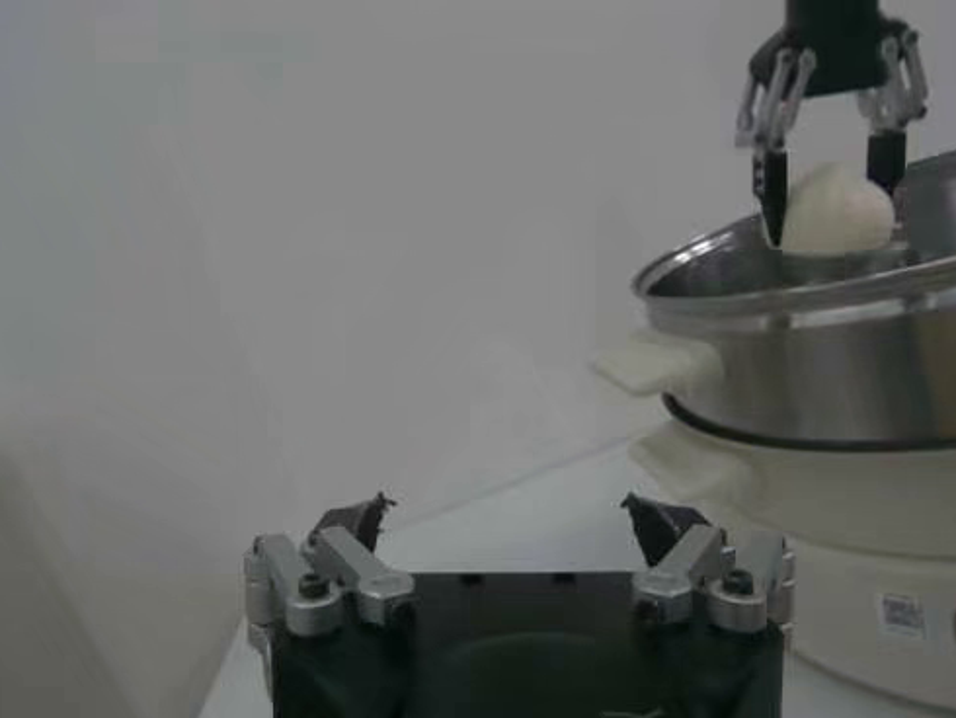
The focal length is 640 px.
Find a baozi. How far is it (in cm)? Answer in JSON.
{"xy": [832, 205], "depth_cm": 37.5}
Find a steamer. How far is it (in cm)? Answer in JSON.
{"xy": [900, 373], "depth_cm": 25.0}
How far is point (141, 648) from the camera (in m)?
0.73
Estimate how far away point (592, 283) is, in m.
0.69
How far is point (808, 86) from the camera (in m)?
0.36
